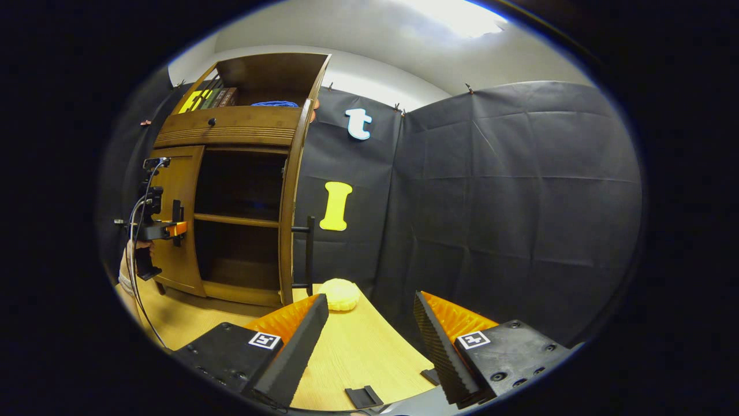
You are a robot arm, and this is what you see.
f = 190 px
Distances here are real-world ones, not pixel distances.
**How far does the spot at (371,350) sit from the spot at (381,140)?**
1253 millimeters

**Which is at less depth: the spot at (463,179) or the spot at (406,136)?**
the spot at (463,179)

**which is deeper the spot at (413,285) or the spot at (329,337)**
the spot at (413,285)

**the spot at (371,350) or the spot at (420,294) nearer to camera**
the spot at (420,294)

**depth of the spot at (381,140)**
1147 millimeters

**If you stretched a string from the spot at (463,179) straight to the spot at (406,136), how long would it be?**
572 millimeters

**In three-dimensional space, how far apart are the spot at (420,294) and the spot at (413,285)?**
917 millimeters

